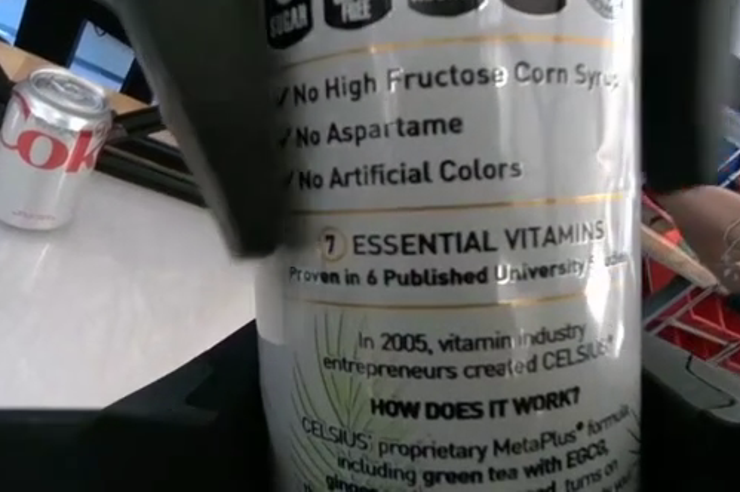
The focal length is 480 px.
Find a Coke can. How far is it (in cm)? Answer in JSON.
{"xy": [43, 148], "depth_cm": 34.3}
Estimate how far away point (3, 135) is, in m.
0.34
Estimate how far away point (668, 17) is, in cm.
6.8
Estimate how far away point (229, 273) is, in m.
0.50
